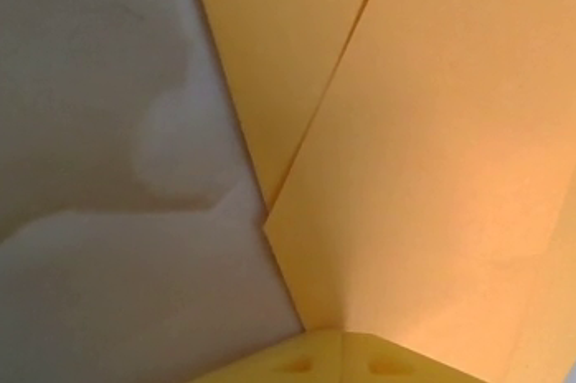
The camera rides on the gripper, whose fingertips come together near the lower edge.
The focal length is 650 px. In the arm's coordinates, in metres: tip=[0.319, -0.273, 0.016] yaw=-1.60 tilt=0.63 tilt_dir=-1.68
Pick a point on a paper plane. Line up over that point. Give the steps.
Paper plane: at (479, 58)
Where the gripper would land: (331, 354)
Gap right in the picture ≈ 0.024 m
Gap up in the picture ≈ 0.042 m
Picture right, in the arm's axes = (cos(yaw), sin(yaw)) = (cos(-1.60), sin(-1.60)) = (-0.029, -1.000)
Picture up, in the arm's axes = (-sin(yaw), cos(yaw)) = (1.000, -0.029)
Move = gap right × picture right + gap up × picture up = 0.024 × (-0.029, -1.000) + 0.042 × (1.000, -0.029) = (0.041, -0.025) m
Target = tip + move = (0.319, -0.273) + (0.041, -0.025) = (0.360, -0.298) m
Distance to move = √(0.041² + (-0.025)²) = 0.048 m
Already lined up (within 0.02 m)? 0.048 ≥ 0.02, so no
